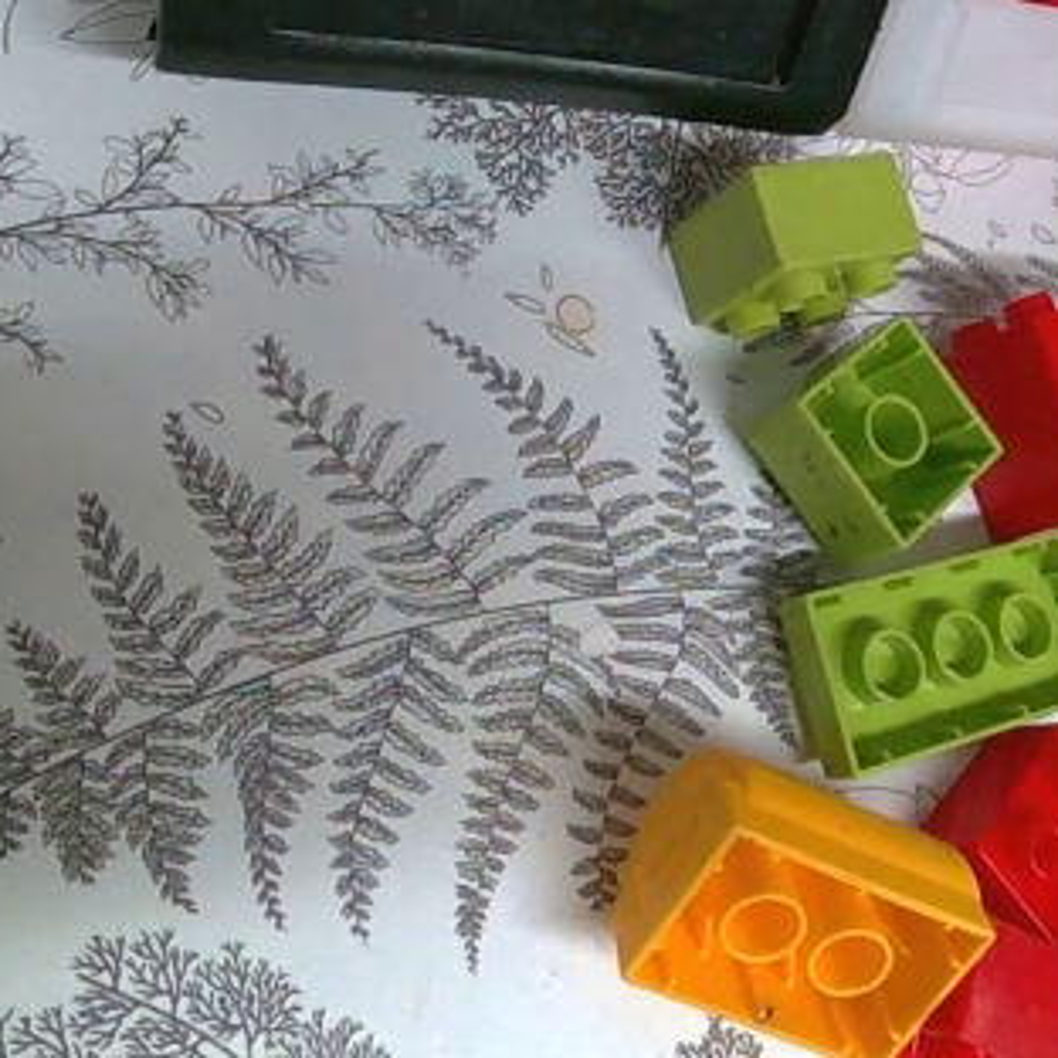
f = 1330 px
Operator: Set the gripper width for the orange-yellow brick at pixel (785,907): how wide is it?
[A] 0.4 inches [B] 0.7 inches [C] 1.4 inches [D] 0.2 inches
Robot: [C] 1.4 inches
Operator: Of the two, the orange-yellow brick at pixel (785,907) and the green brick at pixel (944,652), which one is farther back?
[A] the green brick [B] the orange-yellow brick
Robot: [A] the green brick
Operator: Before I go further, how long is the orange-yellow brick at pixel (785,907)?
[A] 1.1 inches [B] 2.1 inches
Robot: [B] 2.1 inches
